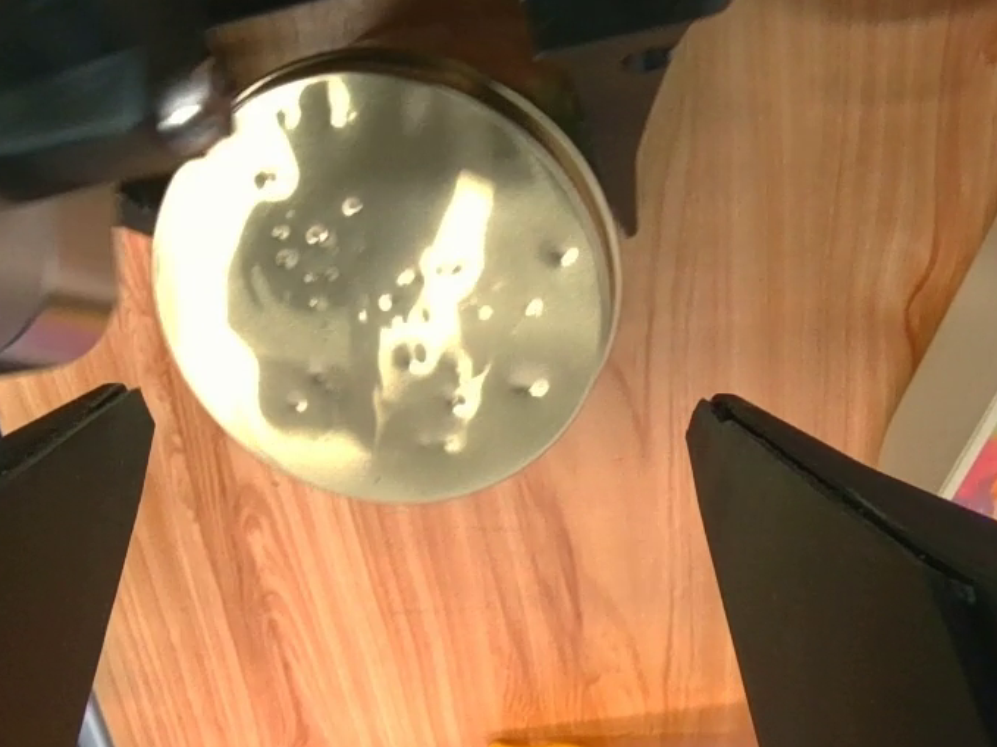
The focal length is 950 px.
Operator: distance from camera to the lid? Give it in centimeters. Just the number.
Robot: 16.1
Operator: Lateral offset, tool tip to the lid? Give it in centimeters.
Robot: left 0.5
